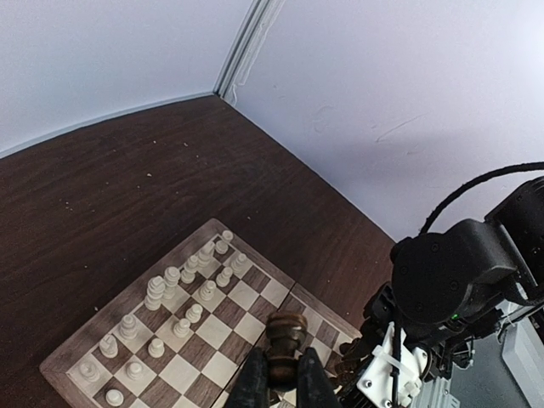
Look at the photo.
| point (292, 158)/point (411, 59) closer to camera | point (411, 59) |
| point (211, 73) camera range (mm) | 651 |
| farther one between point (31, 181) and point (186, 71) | point (186, 71) |
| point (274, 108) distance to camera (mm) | 692 |
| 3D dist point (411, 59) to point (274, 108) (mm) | 352 |
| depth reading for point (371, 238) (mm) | 575 |
